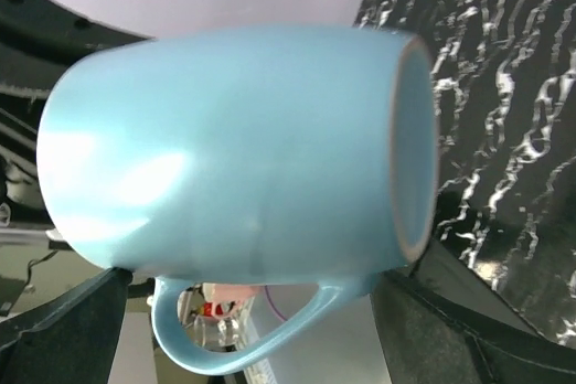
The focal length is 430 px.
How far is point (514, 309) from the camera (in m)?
0.404
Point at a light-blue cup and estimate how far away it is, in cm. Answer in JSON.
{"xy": [264, 155], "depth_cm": 10.9}
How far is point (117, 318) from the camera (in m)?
0.139
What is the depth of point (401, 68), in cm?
11.0
